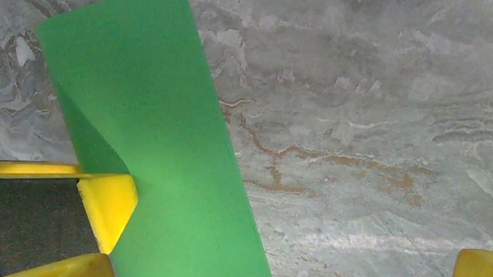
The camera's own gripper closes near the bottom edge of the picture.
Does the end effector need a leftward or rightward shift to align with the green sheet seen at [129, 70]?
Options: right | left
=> left
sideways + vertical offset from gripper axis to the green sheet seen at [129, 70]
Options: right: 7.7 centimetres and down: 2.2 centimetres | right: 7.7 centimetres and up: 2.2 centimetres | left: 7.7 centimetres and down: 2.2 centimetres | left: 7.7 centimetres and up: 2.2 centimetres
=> left: 7.7 centimetres and up: 2.2 centimetres
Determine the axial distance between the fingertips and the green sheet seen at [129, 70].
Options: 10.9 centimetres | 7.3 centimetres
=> 10.9 centimetres
